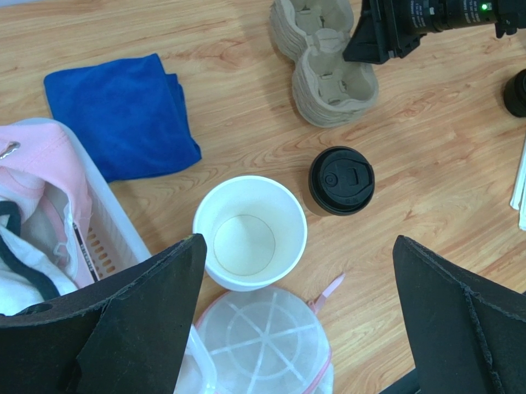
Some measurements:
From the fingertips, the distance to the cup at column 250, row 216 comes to 22.3 centimeters.
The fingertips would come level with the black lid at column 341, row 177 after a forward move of 22.5 centimeters.
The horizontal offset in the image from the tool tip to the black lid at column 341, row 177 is 4.8 centimeters to the right.
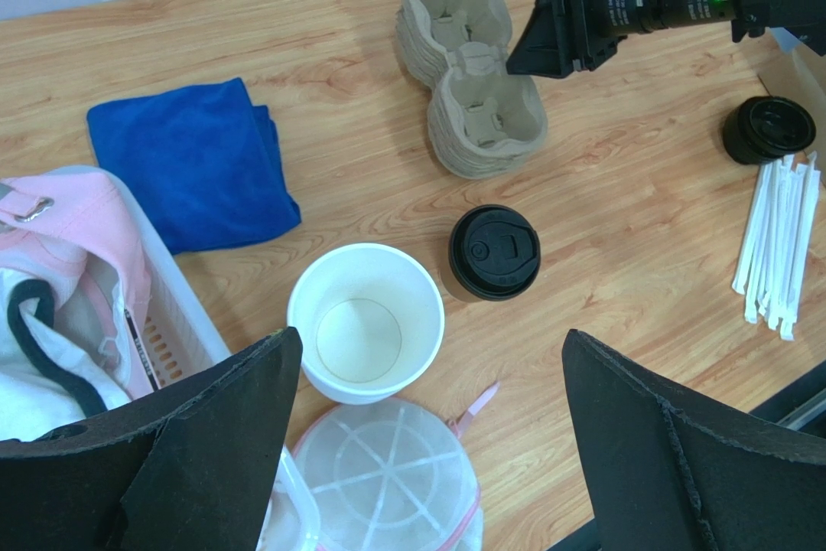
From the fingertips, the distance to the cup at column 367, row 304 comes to 22.7 centimeters.
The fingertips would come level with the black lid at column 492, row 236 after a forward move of 23.6 centimeters.
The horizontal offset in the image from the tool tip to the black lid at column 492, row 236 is 5.2 centimeters to the right.
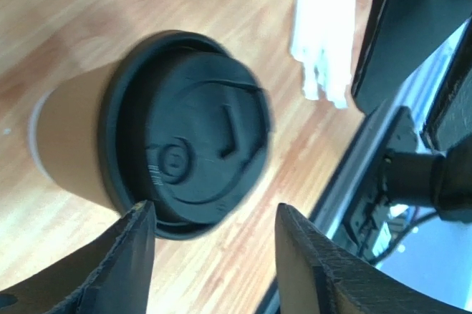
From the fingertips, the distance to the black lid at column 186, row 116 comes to 5.0 centimeters.
